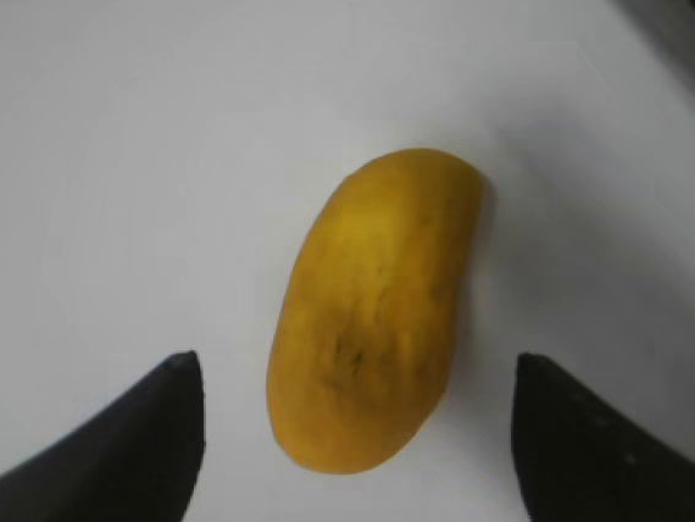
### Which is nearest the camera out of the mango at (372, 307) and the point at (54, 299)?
the mango at (372, 307)

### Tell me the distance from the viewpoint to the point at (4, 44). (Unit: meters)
approx. 0.276 m

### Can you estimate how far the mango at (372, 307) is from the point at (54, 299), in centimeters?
approx. 16.5 cm

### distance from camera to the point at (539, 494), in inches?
approx. 4.2 in

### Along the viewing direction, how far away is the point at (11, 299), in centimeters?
approx. 28.2 cm

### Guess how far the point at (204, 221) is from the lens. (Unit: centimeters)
approx. 26.0 cm

